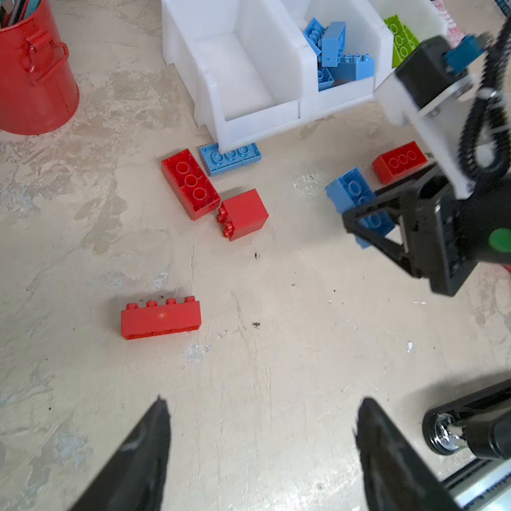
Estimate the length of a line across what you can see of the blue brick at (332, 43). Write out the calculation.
Actual size ≈ 5.8 cm
Edges: (331, 67), (333, 21)
Size in the image = √((333 − 331)² + (67 − 21)²) = 46 px
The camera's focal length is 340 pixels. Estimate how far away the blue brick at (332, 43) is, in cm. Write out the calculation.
Depth = focal length × actual size ÷ size in the image = 340 × 5.8 ÷ 46 = 42.9 cm
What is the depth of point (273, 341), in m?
0.325
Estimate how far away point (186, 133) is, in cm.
38.8
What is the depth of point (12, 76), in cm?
28.1
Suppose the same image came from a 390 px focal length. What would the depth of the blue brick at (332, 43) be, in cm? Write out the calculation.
Depth = focal length × actual size ÷ size in the image = 390 × 5.8 ÷ 46 = 49.2 cm
